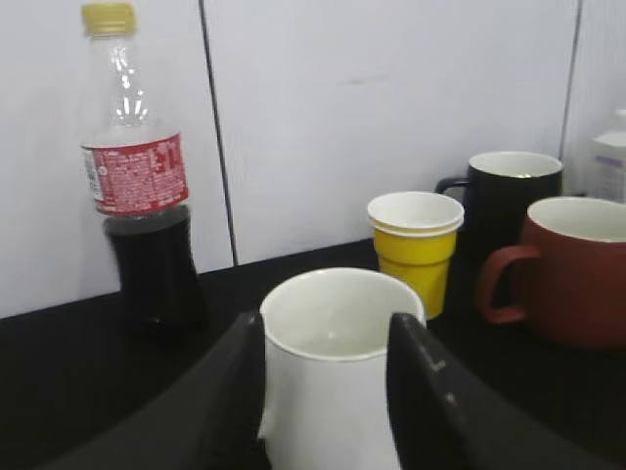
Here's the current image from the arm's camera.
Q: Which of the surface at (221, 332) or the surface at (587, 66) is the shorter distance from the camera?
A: surface at (221, 332)
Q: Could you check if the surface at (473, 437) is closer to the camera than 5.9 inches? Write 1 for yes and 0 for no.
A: 1
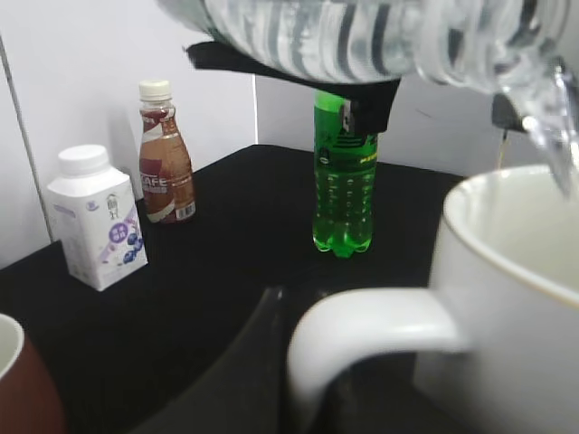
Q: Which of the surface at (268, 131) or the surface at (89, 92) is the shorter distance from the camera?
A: surface at (89, 92)
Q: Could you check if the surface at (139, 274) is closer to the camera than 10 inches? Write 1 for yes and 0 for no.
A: 0
